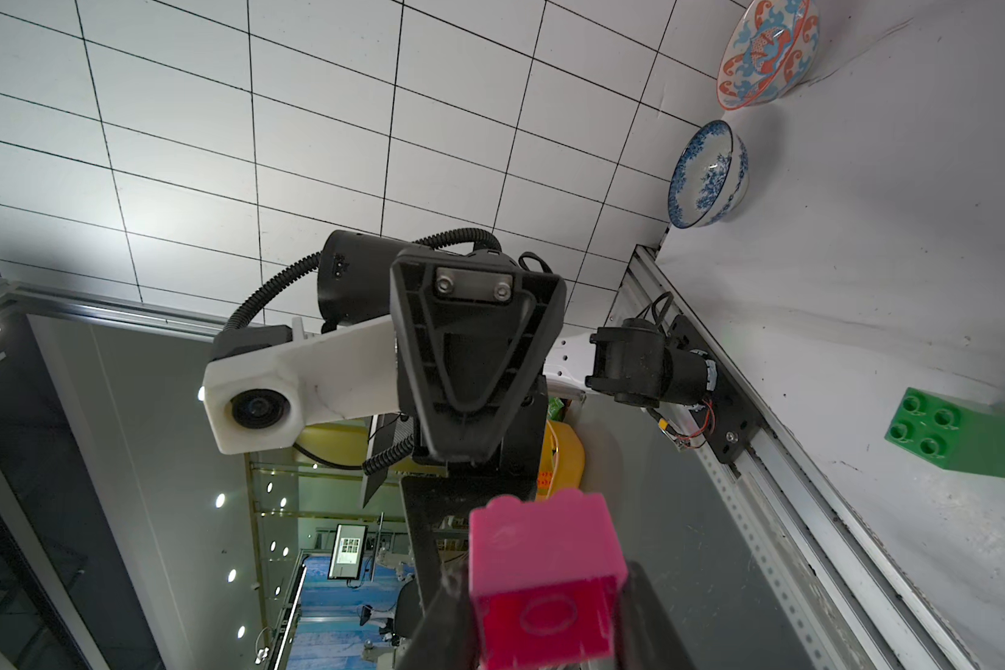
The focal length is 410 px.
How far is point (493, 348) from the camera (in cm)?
14.5
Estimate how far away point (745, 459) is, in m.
0.434
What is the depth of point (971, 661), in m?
0.246
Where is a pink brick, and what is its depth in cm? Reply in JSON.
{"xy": [541, 594], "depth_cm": 7.6}
